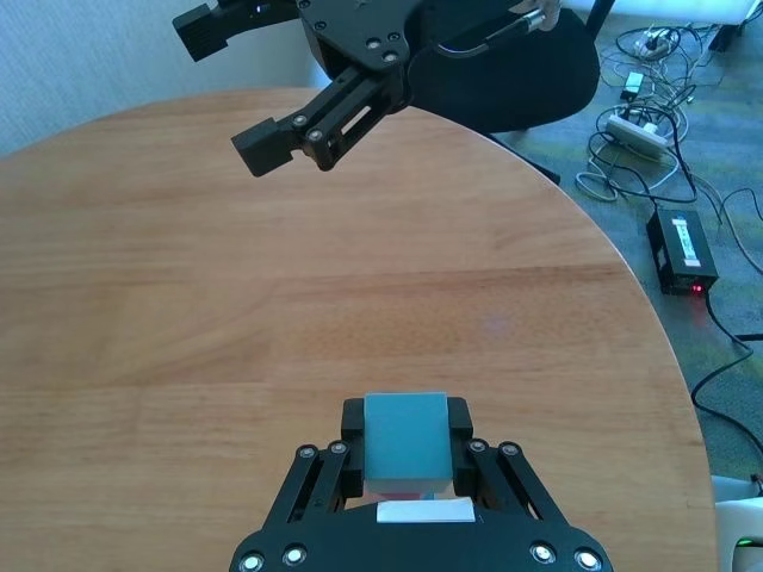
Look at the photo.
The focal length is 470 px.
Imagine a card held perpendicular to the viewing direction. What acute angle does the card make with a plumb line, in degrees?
roughly 55 deg

